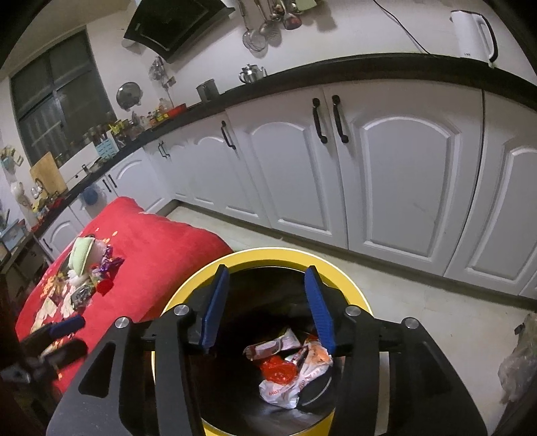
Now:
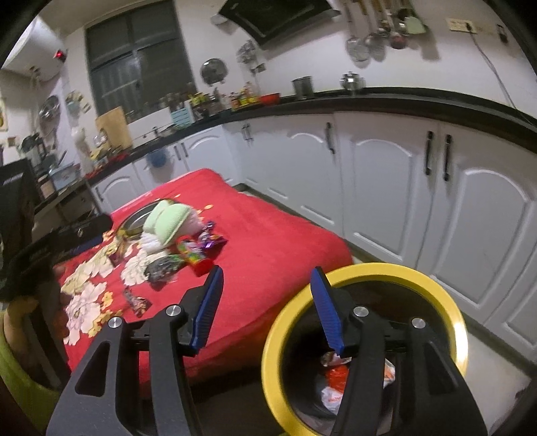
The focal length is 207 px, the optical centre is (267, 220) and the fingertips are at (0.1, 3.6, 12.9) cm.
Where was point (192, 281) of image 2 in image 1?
[100, 301]
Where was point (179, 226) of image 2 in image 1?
[86, 257]
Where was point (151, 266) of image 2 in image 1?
[73, 296]
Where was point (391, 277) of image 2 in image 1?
[261, 261]
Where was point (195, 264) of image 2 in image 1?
[96, 286]
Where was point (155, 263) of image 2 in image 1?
[75, 293]
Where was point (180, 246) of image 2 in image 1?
[90, 274]
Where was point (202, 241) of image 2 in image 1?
[103, 266]
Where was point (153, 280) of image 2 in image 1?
[76, 307]
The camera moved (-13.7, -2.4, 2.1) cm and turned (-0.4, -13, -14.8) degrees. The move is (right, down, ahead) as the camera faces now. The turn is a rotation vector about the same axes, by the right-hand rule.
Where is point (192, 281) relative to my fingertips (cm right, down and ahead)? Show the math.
Same point in image 1: (100, 301)
Lens distortion: too large to triangulate
Depth by eye ≈ 28.1 cm
Right of the camera ≈ -11.1 cm
Down from the camera ≈ 9.0 cm
From the fingertips = (right, down, depth) − fingertips = (-11.1, 9.0, 28.1) − (0.1, 3.6, 12.9) = (-11.2, 5.4, 15.2) cm
Between the fingers? no
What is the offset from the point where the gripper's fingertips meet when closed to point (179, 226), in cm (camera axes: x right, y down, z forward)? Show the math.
Same point in image 1: (86, 257)
Lens distortion: too large to triangulate
Depth by eye ≈ 33.8 cm
Right of the camera ≈ -15.4 cm
Down from the camera ≈ 1.1 cm
From the fingertips = (right, down, depth) − fingertips = (-15.4, 1.1, 33.8) − (0.1, 3.6, 12.9) = (-15.5, -2.5, 20.9) cm
Between the fingers? no
